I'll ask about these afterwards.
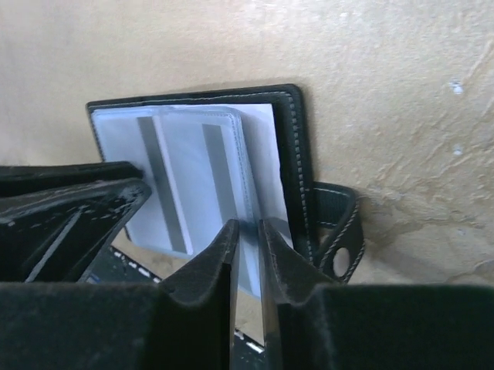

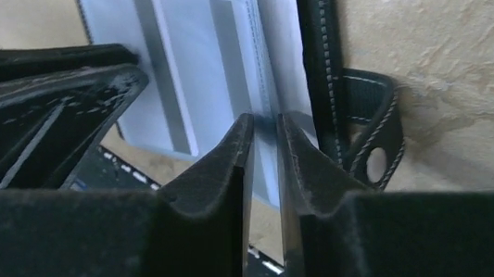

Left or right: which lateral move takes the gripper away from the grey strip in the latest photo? right
